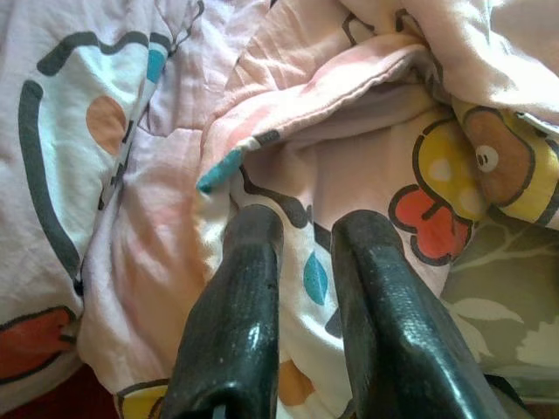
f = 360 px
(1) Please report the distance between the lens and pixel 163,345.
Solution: Approximately 0.208 m.
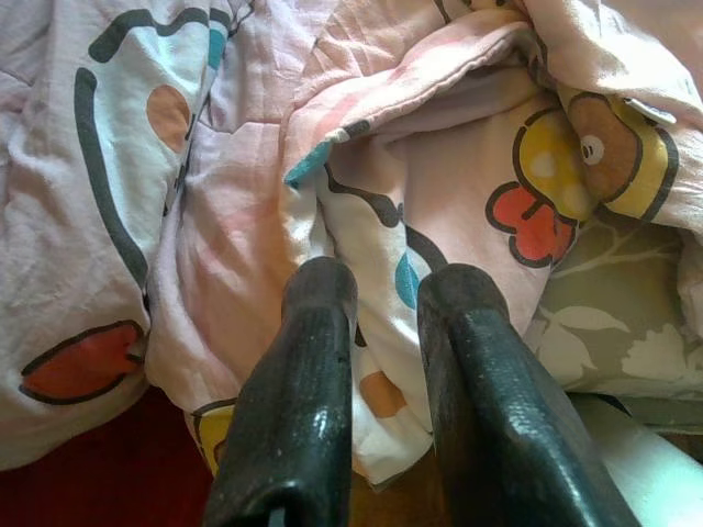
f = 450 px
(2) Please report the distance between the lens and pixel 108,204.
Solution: Approximately 0.218 m.
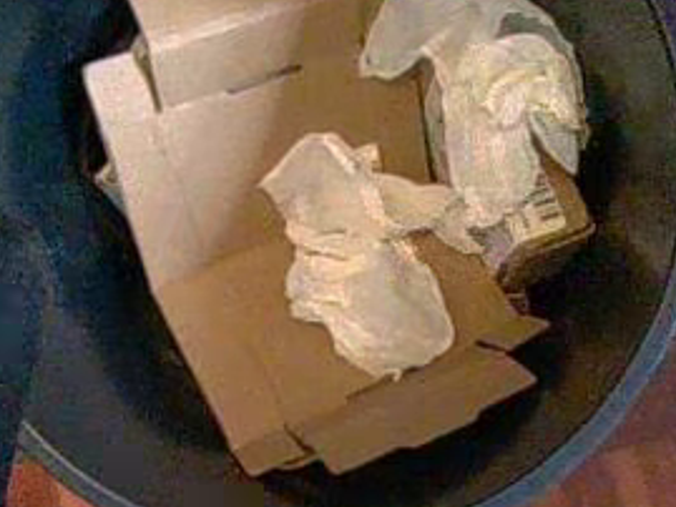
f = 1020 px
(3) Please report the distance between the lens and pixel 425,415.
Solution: Approximately 0.443 m.
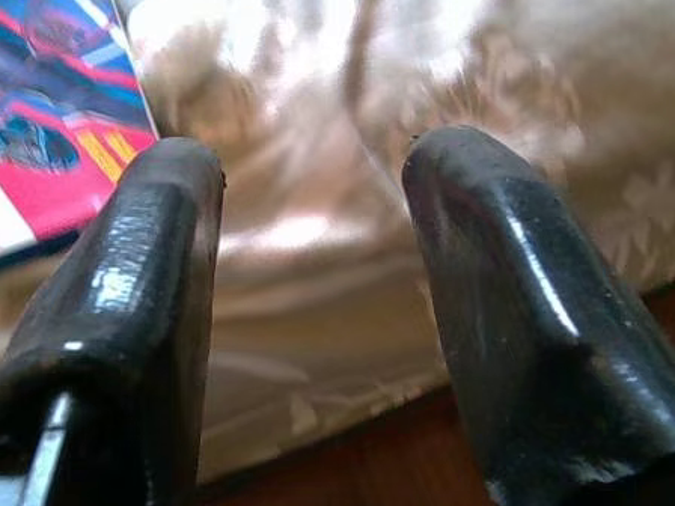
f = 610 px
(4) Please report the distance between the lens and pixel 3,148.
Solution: Approximately 0.219 m.
